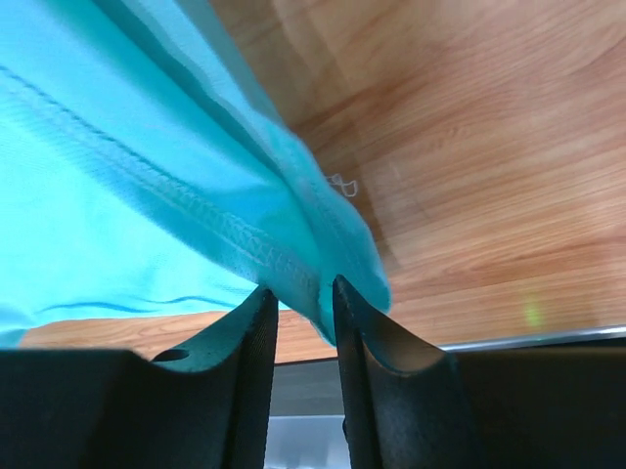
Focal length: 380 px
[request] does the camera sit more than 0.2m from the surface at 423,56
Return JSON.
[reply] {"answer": false}
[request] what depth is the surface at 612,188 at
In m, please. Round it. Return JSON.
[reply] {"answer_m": 0.12}
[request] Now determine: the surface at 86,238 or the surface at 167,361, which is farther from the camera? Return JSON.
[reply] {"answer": "surface at 86,238"}
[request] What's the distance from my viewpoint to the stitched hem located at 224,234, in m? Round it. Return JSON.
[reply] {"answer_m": 0.14}
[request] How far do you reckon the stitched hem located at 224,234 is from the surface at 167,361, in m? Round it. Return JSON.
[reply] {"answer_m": 0.07}
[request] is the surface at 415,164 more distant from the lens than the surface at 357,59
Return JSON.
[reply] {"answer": true}
